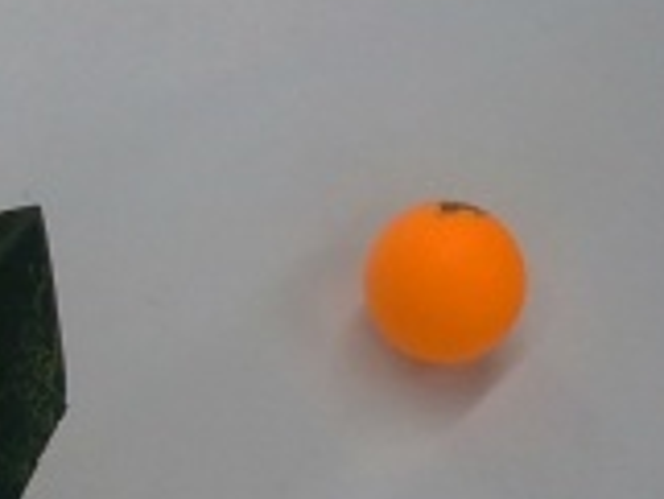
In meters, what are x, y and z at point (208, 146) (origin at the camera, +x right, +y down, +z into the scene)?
(-0.036, -0.030, 0.268)

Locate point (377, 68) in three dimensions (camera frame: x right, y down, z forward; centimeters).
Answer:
(1.5, -5.8, 29.5)

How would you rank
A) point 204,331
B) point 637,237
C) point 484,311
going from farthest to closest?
1. point 637,237
2. point 204,331
3. point 484,311

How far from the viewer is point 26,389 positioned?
0.094m

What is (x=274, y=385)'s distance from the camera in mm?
225

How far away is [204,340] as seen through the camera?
23.0 cm

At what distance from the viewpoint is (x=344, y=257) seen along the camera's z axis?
250 millimetres

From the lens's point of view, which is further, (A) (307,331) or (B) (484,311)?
(A) (307,331)

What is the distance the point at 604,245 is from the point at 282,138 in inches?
3.95

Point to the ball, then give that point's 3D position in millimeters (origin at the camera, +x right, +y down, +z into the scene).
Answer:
[447, 282], at (27, 8, 208)

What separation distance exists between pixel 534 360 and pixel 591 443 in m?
0.026

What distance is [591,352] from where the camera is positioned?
241 mm

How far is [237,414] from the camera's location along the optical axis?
0.718 feet

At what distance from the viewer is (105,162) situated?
261 mm

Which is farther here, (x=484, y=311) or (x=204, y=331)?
(x=204, y=331)

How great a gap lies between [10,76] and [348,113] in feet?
0.337

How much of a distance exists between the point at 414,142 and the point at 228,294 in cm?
7.9

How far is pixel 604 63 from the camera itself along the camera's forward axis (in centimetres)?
30.8
